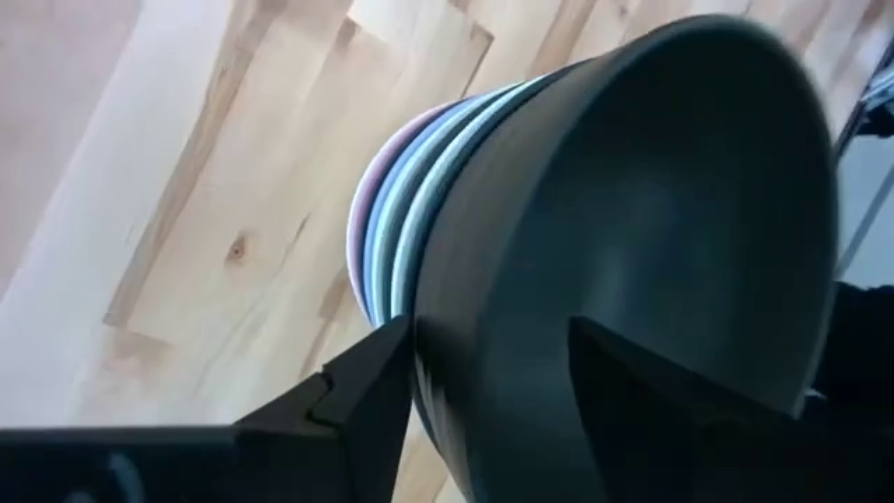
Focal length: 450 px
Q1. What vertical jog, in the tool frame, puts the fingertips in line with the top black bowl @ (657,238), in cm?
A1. Up 0.2 centimeters.

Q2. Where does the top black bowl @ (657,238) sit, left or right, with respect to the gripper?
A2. Right.

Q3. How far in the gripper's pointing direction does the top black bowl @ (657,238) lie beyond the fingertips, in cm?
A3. 7.0 centimeters.

